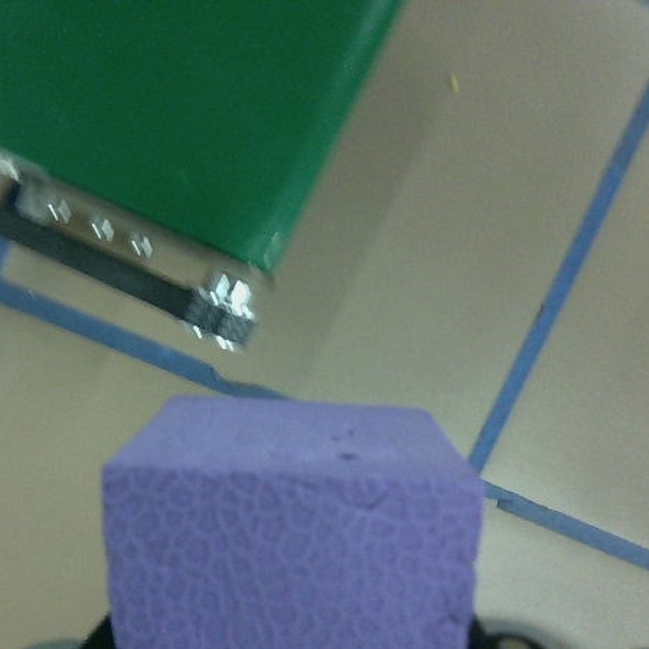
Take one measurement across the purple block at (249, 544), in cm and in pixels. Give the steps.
Actual size ≈ 5.8 cm
Edges: (106, 544), (478, 544)
Size in pixels = 478 - 106 = 372 px
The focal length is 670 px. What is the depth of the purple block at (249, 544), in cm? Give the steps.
Depth = focal length · actual size / size in pixels = 670 · 5.8 / 372 = 10.4 cm
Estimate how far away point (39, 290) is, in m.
0.28
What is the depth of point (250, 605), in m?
0.11
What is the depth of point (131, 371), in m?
0.29
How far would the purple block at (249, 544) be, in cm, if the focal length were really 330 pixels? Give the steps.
Depth = focal length · actual size / size in pixels = 330 · 5.8 / 372 = 5.1 cm
